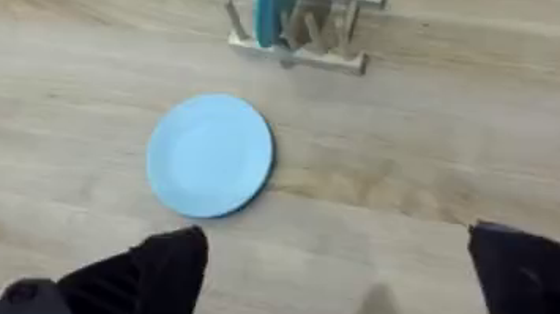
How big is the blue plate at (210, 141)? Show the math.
Actual size ≈ 11.4 cm
Edges: (147, 156), (272, 156)
Size in pixels = 272 - 147 = 125 px
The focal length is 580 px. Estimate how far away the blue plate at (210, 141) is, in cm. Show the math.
Distance from the camera = focal length · actual size / size in pixels = 580 · 11.4 / 125 = 52.9 cm
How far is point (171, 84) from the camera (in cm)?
54.2
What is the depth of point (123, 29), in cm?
56.5
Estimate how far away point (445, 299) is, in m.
0.458
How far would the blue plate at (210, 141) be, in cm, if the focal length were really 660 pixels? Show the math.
Distance from the camera = focal length · actual size / size in pixels = 660 · 11.4 / 125 = 60.2 cm
